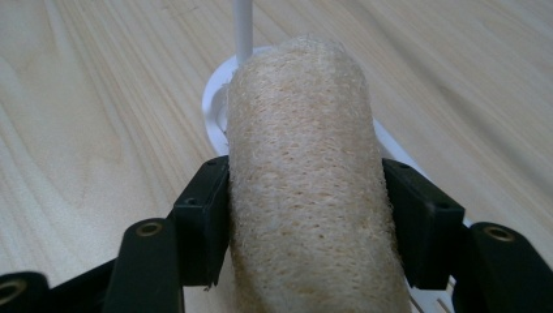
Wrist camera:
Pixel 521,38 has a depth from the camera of 0.180 meters.
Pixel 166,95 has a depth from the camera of 0.144 meters.
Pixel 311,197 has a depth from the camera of 0.060 meters.
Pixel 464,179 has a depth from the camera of 0.137 meters.
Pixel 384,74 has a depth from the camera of 0.160 meters.
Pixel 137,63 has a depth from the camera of 0.150 meters.
